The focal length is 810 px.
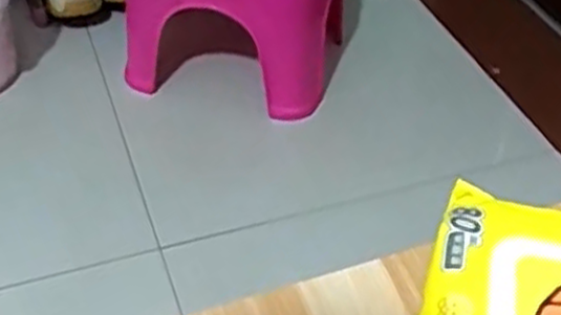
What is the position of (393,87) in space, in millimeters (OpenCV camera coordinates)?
(204, -127, 1467)

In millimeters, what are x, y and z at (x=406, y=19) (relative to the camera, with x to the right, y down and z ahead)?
(234, -258, 1511)

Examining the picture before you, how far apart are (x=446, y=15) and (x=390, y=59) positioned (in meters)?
0.381

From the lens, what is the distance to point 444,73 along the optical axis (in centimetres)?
155.3

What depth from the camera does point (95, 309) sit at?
106.0cm

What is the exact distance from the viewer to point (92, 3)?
1.379 metres

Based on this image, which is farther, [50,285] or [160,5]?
[160,5]

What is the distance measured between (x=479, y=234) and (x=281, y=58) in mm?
872

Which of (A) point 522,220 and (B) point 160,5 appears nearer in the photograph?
(A) point 522,220

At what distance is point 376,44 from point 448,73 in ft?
0.618

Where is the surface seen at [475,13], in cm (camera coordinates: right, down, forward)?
(42.4, -31.5, 176.6)

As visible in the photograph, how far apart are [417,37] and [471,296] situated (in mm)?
1245

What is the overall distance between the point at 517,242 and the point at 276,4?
2.816 ft

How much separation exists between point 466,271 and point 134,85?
1016 mm

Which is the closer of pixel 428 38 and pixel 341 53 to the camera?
pixel 341 53

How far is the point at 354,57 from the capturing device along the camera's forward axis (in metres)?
1.402

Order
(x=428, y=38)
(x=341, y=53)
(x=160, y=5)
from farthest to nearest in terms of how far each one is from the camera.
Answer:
(x=428, y=38), (x=341, y=53), (x=160, y=5)

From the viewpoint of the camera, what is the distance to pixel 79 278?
105.1 cm

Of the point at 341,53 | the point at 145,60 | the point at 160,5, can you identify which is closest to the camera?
the point at 160,5

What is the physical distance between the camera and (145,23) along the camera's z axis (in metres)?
1.193

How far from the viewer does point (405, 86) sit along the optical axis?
1488mm

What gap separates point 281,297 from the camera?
0.381m

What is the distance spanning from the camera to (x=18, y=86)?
50.81 inches
